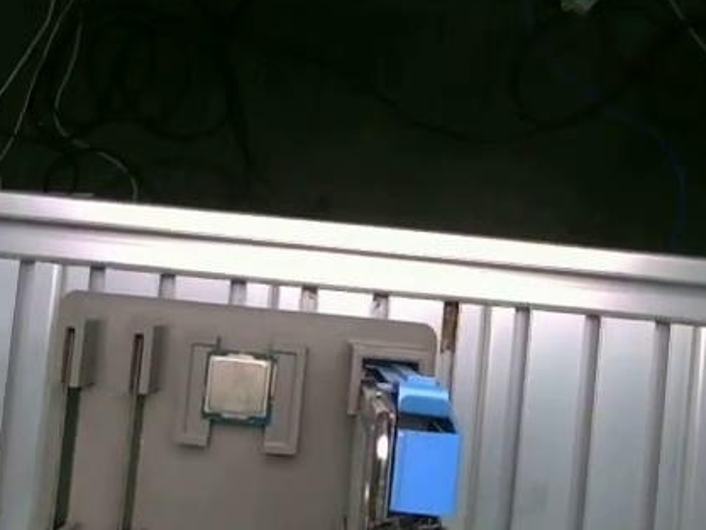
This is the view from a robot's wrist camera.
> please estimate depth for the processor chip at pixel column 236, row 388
0.35 m
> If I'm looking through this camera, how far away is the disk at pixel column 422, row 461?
0.21 m
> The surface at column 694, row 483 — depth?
0.37 m
